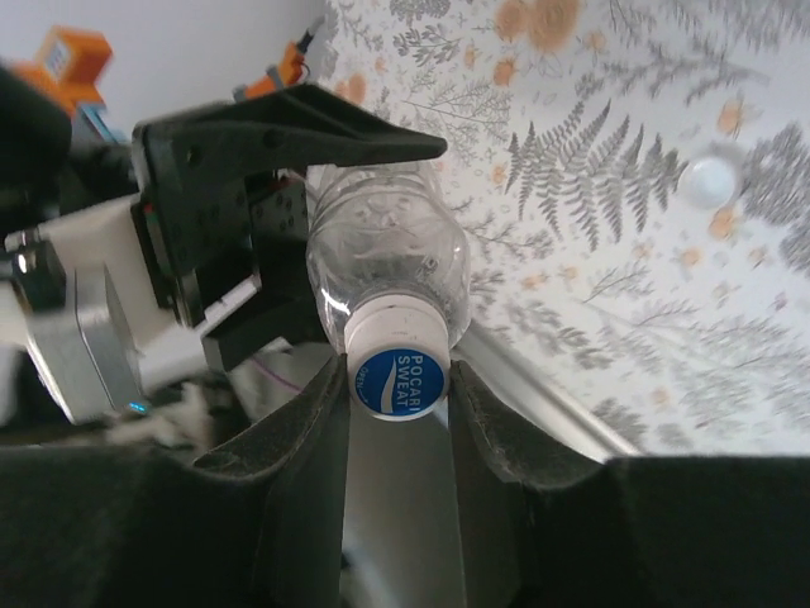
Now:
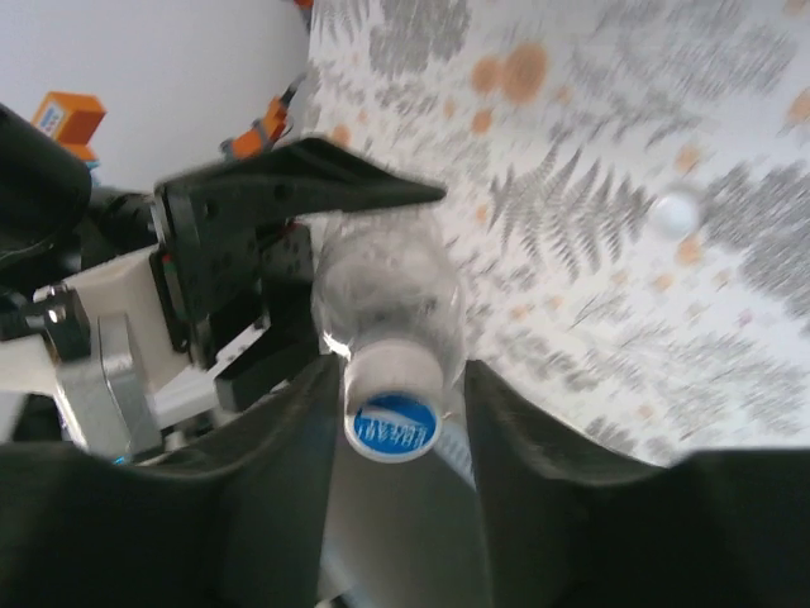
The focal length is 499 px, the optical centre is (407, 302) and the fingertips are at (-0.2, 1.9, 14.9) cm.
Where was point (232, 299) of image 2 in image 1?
[219, 254]
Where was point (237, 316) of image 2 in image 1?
[225, 272]
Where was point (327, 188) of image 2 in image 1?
[320, 138]
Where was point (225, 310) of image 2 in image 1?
[213, 266]
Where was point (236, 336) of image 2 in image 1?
[224, 293]
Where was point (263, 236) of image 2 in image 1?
[254, 189]
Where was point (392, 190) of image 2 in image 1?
[392, 142]
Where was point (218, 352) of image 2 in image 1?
[205, 309]
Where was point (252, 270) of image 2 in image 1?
[241, 225]
